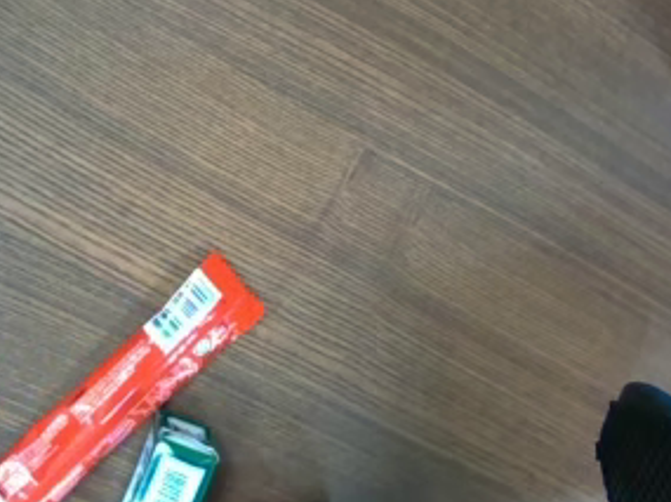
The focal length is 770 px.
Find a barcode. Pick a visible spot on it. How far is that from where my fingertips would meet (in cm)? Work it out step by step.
Where the fingertips would meet: at (219, 428), depth: about 9.5 cm
Barcode: at (196, 295), depth: about 31.1 cm
Forward = object depth - fingertip depth = 31.1 - 9.5 = 21.6 cm
Right of the fingertips: about -1.2 cm
Down from the fingertips: about 2.2 cm
Straight-line distance = sqrt(forward^2 + right^2 + down^2) = sqrt(21.6^2 + (-1.2)^2 + 2.2^2) = 21.7 cm
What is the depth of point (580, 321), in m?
0.357
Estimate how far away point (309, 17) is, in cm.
32.7
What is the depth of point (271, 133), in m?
0.324
